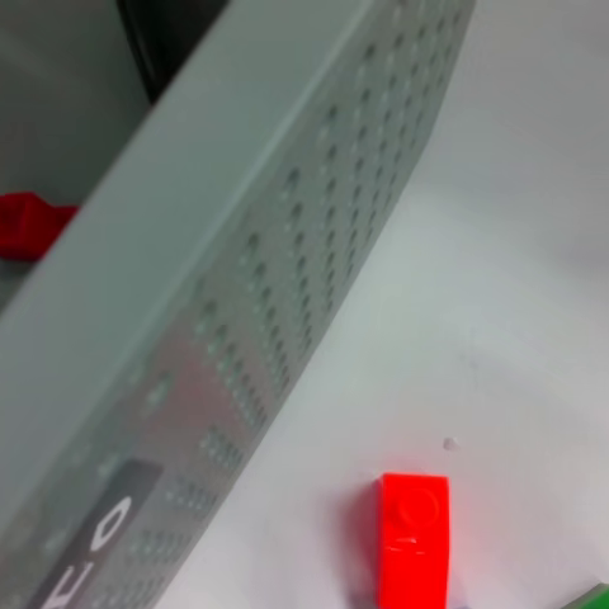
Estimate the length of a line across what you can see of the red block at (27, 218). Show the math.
True span ≈ 2.0 cm
Edge pixels: (14, 259), (35, 194)
Apparent span = √((35 − 14)² + (259 − 194)²) = 68 px
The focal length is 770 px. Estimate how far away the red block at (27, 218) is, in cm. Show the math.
Depth = focal length × true span / apparent span = 770 × 2.0 / 68 = 22.6 cm
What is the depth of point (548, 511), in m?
0.195
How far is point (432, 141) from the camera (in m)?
0.224
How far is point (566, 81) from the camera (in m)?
0.225
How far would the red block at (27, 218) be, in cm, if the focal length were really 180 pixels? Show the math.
Depth = focal length × true span / apparent span = 180 × 2.0 / 68 = 5.3 cm
